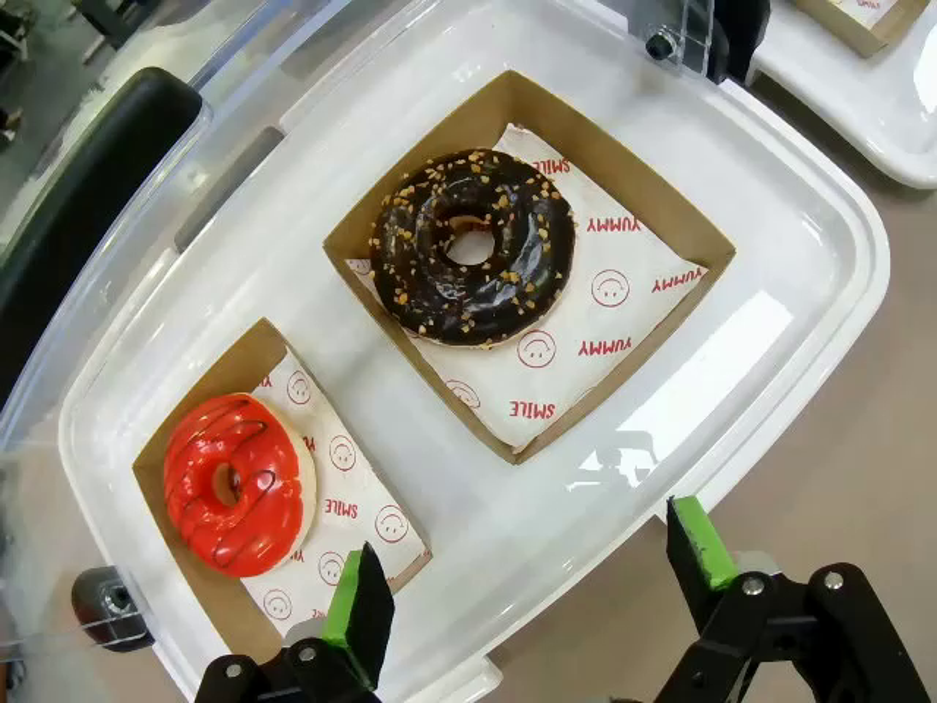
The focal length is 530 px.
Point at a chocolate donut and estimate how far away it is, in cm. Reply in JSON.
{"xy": [479, 189], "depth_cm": 22.9}
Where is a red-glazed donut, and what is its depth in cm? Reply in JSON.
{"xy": [232, 447], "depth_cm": 22.6}
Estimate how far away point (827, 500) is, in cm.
21.8
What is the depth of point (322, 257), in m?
0.264
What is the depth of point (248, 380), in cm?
25.2
